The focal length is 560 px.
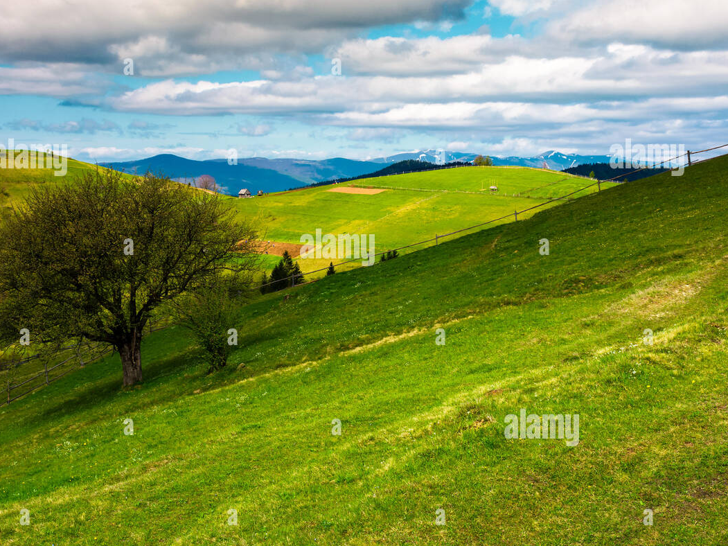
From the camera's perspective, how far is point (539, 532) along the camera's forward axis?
13048mm

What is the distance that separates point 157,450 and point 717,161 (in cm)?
5946

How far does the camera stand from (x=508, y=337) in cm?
2746

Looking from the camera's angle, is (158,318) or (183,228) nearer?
(183,228)

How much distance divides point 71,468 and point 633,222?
4093 centimetres

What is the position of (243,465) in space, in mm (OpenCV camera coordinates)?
(-4329, 6921, 19707)

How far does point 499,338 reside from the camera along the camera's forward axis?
2772 cm

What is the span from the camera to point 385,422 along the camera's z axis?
20.5m

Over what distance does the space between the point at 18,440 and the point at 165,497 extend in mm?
24321

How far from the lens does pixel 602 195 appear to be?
57.7 meters

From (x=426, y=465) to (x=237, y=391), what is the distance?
697 inches

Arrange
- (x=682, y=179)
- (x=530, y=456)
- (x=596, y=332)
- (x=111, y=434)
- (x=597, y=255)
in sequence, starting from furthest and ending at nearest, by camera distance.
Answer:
(x=682, y=179), (x=597, y=255), (x=111, y=434), (x=596, y=332), (x=530, y=456)

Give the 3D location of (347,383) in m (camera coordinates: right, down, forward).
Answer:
(-0.84, 5.50, 27.61)

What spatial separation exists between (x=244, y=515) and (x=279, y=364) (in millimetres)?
19352

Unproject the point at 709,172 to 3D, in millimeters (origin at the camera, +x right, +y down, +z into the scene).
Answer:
(32291, -9412, 53947)

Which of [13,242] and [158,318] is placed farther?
[158,318]

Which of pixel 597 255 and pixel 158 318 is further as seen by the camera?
pixel 158 318

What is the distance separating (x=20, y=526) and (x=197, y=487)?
6261mm

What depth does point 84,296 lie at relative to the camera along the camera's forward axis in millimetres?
40181

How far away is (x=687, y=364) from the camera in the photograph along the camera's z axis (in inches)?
749

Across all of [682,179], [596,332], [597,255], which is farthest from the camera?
[682,179]

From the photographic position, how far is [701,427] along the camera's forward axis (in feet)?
51.7

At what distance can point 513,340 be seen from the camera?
26.8 meters
